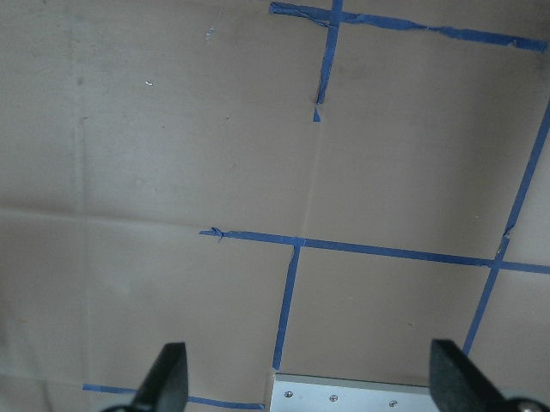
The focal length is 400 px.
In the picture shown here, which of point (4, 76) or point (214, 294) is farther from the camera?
point (214, 294)

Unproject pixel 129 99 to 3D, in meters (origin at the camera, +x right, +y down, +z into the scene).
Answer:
(-0.151, -0.109, 0.410)

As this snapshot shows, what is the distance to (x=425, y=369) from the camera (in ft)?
1.737

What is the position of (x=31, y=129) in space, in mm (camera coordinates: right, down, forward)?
(-258, -81, 419)

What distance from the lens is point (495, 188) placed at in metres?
0.444

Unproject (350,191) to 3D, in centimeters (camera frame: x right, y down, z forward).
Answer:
(8.2, -1.6, 44.5)

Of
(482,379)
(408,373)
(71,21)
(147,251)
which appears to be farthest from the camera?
(408,373)

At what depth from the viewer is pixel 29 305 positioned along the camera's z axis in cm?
49.3

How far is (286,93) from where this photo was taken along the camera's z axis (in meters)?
0.409

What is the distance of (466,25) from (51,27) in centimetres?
40.2

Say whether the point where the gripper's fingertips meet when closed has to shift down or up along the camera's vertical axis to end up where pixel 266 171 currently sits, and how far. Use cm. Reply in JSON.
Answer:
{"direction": "up", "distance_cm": 9.6}

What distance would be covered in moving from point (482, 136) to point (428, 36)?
12.0 centimetres

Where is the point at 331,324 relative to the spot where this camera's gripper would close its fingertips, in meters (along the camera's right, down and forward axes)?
(0.057, 0.091, 0.344)

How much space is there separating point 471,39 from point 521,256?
0.846 feet

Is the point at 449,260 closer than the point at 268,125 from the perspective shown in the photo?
No

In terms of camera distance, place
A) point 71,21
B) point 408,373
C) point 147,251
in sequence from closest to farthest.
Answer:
point 71,21
point 147,251
point 408,373

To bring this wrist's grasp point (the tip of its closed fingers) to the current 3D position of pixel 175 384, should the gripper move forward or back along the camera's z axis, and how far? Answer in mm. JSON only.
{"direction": "back", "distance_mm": 32}

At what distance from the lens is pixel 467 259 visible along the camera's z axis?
0.474 metres

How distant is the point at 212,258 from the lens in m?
0.472

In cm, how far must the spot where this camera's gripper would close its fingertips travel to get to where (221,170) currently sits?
30.1

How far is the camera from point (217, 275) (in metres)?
0.480

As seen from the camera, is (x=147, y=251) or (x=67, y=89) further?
(x=147, y=251)

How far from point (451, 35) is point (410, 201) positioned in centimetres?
17.3

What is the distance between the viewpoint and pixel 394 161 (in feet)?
1.422

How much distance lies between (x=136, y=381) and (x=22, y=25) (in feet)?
1.447

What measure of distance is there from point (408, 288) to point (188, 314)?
0.273m

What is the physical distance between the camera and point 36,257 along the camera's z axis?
0.471 m
